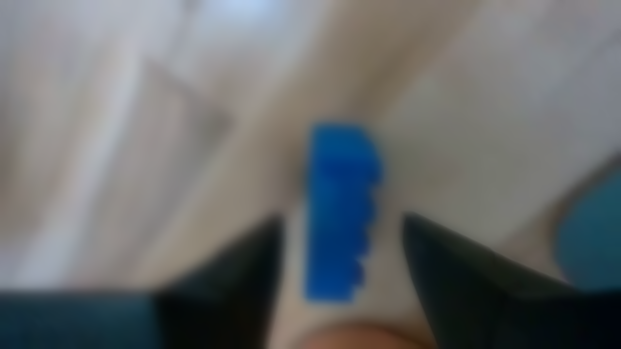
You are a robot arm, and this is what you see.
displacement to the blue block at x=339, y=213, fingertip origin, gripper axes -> Left 0.2 cm; up 0.8 cm; back 0.3 cm
